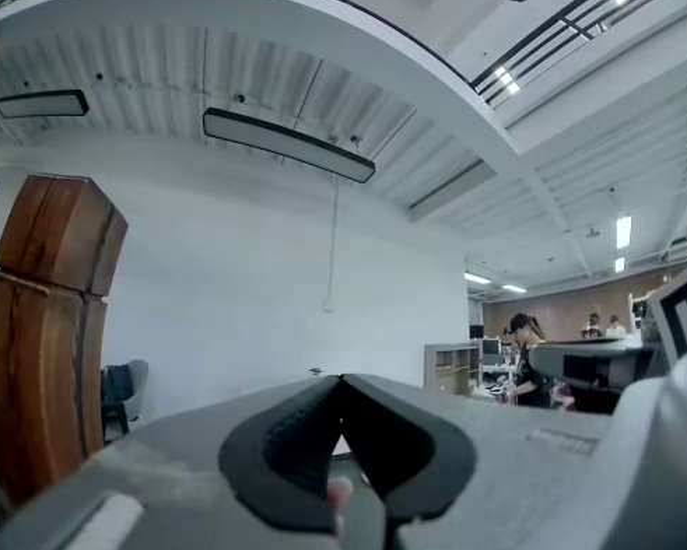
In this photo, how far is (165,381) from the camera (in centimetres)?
101.2

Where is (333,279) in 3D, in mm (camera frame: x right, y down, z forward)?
(-79, 35, 1712)

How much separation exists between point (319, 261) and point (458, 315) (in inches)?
72.27

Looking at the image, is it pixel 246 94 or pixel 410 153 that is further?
pixel 410 153

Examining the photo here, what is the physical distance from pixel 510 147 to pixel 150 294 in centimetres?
259.6

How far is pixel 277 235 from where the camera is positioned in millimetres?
1565

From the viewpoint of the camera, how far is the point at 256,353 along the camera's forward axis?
4.356 ft

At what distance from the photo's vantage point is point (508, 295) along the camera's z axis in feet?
16.488

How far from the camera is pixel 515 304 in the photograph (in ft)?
16.287

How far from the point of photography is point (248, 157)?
61.85 inches

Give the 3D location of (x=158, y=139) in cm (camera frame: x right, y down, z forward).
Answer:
(-155.3, -114.1, 121.2)

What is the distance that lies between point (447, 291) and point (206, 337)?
242.4cm

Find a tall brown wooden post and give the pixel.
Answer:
(49,325)

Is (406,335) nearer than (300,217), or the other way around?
(300,217)

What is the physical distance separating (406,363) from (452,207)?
5.884ft

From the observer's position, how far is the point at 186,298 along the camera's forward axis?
118.2 centimetres

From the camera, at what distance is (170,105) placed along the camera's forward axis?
39.16 inches

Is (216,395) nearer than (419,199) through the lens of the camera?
Yes
